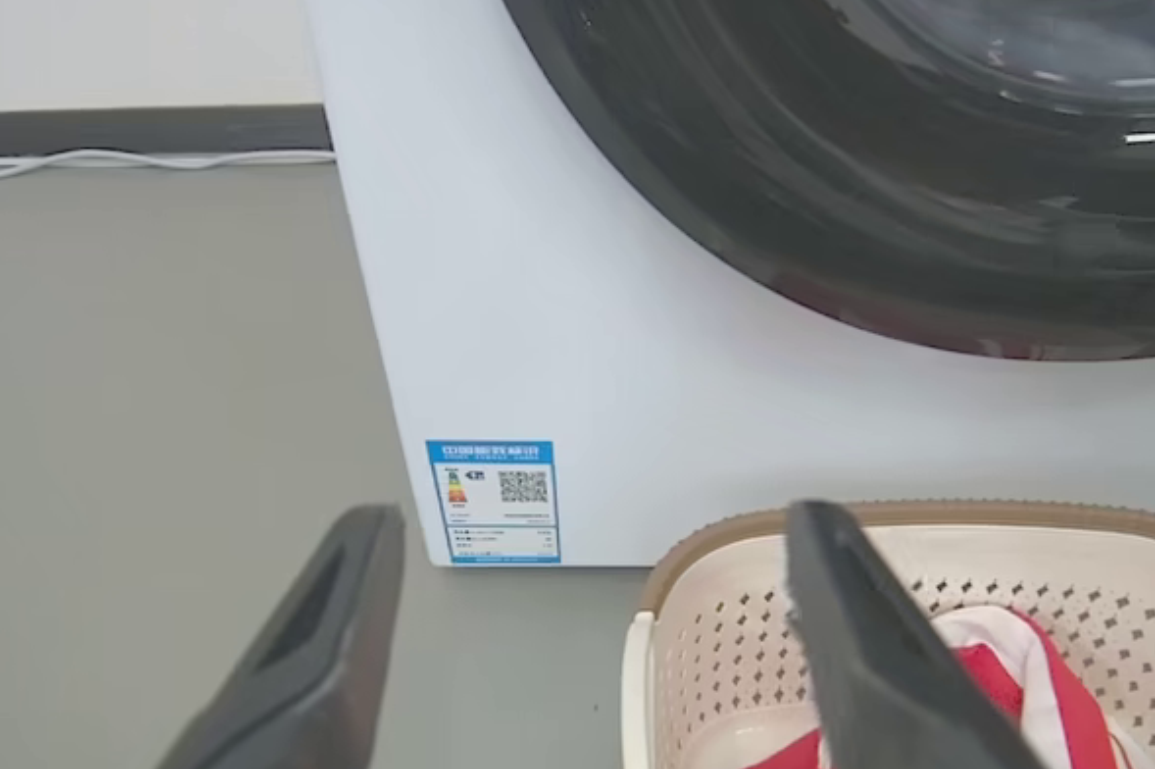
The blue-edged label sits twenty inches from the camera.
